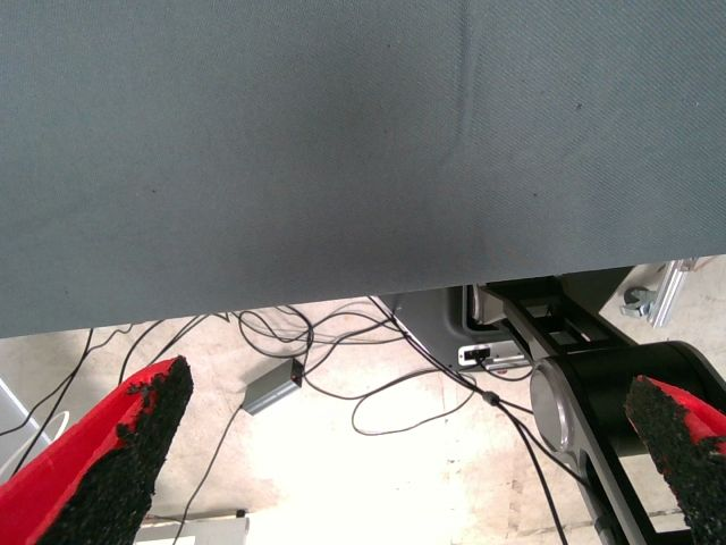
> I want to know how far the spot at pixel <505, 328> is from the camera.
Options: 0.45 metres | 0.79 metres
0.79 metres
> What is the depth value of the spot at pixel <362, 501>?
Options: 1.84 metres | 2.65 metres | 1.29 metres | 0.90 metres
1.84 metres
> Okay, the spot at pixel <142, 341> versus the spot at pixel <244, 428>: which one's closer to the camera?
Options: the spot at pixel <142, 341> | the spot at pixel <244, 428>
the spot at pixel <142, 341>
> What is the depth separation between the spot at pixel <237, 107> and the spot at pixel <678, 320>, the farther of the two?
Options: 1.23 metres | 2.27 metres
1.23 metres
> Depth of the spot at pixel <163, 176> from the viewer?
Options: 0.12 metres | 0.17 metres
0.17 metres
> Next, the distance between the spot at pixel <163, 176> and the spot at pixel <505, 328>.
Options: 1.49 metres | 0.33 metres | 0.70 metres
0.70 metres
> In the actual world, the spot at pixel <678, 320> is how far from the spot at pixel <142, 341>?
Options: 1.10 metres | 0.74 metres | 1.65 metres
1.65 metres
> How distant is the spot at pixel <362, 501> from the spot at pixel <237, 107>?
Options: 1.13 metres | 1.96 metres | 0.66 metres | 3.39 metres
1.96 metres
